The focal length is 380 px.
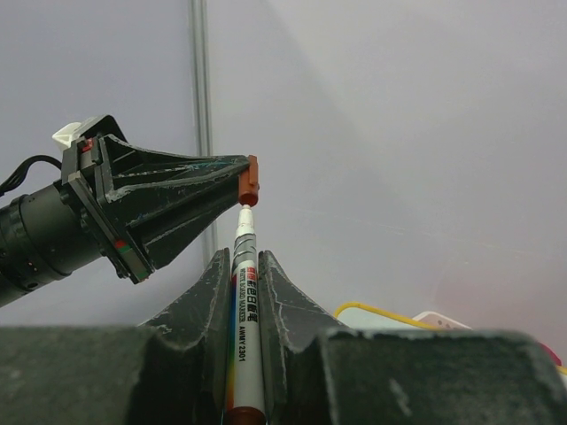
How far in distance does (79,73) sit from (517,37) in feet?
2.344

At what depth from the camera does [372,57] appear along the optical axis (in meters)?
0.694

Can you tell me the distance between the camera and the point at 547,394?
0.106 feet

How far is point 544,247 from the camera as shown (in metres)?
0.629

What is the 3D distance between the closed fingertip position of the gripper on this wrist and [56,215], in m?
0.138

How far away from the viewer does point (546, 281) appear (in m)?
0.639

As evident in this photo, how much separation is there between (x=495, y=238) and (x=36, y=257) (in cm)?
66.8

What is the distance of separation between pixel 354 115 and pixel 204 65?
40.1cm

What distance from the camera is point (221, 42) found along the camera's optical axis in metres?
0.862

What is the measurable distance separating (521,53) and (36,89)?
760 mm

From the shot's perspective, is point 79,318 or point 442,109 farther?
point 79,318

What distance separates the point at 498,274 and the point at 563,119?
258 millimetres

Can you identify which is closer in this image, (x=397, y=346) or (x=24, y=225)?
(x=397, y=346)

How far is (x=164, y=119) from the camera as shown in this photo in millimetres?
847

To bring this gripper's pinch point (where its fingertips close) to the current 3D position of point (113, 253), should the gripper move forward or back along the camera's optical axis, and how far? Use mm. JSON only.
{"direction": "forward", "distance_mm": 65}

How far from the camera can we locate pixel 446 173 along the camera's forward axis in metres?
0.678

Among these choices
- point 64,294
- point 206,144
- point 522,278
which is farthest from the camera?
point 206,144

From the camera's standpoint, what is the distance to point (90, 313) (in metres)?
0.772

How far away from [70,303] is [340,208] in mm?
581

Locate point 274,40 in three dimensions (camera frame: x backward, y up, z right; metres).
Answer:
(-0.789, 0.355, -0.021)

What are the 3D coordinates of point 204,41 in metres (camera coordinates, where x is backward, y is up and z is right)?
(-0.889, 0.405, -0.188)

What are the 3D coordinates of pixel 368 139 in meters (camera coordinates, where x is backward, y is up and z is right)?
(-0.735, 0.137, 0.158)

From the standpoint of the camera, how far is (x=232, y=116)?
898 millimetres

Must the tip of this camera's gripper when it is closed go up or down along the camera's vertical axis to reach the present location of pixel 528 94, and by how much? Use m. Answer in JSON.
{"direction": "up", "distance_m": 0.190}

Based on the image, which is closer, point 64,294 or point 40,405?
point 40,405

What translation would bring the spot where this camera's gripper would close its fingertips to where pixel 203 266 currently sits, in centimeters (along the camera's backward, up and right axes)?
(-89.4, -13.1, -20.8)

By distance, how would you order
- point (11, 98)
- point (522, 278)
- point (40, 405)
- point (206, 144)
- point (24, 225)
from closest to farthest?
point (40, 405) < point (24, 225) < point (11, 98) < point (522, 278) < point (206, 144)
